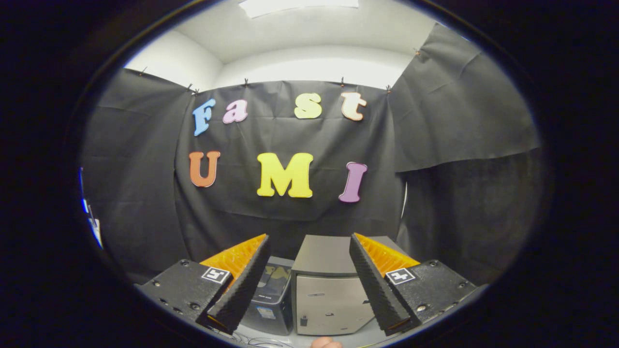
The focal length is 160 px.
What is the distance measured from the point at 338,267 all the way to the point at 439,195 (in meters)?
0.621

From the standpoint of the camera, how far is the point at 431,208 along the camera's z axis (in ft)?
2.089

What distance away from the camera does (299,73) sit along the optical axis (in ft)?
3.364

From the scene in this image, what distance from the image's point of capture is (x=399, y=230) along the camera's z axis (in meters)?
0.902

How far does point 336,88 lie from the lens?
1001 mm

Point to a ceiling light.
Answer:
(297, 6)

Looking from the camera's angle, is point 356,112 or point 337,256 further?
point 356,112

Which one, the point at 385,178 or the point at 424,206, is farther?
the point at 385,178

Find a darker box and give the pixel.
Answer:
(273,299)

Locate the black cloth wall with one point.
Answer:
(145, 203)

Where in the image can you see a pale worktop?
(271, 338)

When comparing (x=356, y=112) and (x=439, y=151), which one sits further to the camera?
(x=356, y=112)

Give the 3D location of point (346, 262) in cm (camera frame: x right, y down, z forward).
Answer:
(10.5, 31.4, 41.7)

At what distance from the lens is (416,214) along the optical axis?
0.762 m

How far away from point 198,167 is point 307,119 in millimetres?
962

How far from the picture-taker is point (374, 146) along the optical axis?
0.971 meters

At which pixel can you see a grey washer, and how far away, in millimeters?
[329,290], 355 millimeters

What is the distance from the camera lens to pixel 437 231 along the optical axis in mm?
546

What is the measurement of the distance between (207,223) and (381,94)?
1.831 meters

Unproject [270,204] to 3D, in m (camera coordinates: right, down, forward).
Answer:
(-0.284, 0.208, 0.978)

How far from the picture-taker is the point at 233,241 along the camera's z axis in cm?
97.8

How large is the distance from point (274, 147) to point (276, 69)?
2.902 feet
